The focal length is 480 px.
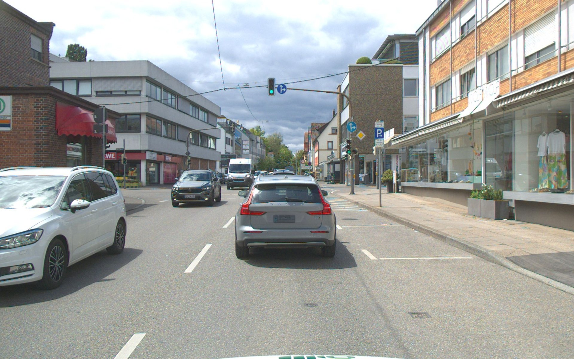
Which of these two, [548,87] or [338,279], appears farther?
[548,87]

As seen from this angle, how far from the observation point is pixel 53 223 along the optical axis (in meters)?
6.71

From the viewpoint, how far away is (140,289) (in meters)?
6.54

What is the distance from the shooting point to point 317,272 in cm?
780

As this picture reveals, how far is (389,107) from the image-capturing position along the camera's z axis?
4583 cm

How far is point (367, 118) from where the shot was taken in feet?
150

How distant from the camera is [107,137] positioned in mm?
19180

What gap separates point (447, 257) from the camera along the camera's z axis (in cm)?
891

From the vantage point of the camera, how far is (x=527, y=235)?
1036cm

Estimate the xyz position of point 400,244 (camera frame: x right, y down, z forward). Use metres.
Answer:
(2.35, 1.40, 10.44)

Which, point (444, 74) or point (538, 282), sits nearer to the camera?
point (538, 282)

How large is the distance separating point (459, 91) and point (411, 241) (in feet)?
51.3

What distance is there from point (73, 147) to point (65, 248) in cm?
1708

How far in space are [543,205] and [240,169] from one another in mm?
31022

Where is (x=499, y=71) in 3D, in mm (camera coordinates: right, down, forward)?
(8698, -4189, 20219)

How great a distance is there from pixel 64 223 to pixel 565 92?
10.3 metres

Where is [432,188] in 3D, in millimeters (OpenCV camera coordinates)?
(6289, 489, 21623)

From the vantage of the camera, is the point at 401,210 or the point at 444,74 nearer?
the point at 401,210

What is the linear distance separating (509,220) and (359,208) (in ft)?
24.4

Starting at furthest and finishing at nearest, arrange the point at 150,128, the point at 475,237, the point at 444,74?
1. the point at 150,128
2. the point at 444,74
3. the point at 475,237

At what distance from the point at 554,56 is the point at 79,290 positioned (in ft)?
52.7

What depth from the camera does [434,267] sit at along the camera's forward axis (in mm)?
8065

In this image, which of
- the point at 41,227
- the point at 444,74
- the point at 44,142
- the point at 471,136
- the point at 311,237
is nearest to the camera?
the point at 41,227
